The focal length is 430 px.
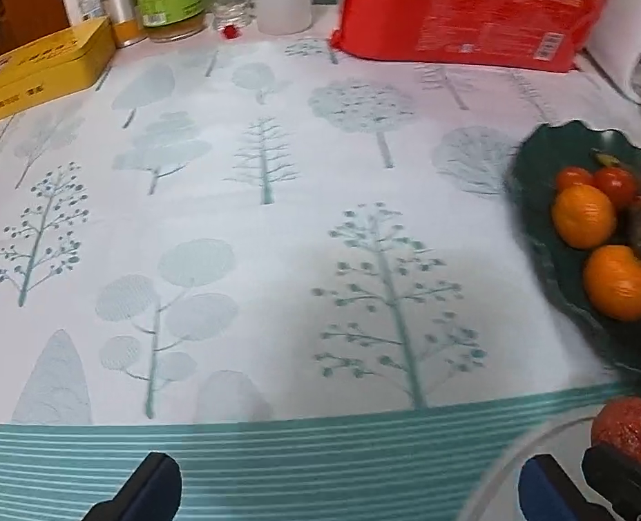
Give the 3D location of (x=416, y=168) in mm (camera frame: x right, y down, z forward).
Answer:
(63, -63, 277)

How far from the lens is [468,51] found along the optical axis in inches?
14.47

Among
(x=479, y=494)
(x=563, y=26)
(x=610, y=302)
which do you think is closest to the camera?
(x=479, y=494)

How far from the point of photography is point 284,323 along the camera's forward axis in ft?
0.677

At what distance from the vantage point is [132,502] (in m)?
0.079

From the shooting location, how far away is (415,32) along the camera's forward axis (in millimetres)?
342

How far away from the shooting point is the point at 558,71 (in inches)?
15.81

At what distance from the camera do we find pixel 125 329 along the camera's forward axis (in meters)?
0.204

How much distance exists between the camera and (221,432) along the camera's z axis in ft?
0.568

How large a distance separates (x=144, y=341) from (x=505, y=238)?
0.214 meters

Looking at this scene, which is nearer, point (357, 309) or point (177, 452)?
point (177, 452)

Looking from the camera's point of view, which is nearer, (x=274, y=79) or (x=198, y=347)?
(x=198, y=347)

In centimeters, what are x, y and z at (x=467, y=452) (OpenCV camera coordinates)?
(6.6, 8.4, 16.8)

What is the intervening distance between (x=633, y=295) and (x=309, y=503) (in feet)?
0.637

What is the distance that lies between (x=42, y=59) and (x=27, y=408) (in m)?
0.353

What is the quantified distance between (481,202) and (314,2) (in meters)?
0.390

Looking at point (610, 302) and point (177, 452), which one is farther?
point (610, 302)

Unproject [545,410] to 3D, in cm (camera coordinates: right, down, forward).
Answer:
(11.1, 7.0, 17.8)

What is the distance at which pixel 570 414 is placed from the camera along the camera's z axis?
17.7 cm

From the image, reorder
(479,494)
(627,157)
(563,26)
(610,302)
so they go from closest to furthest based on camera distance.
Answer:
1. (479,494)
2. (610,302)
3. (627,157)
4. (563,26)

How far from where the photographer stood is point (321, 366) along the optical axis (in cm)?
19.3

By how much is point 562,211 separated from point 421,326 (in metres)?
0.117
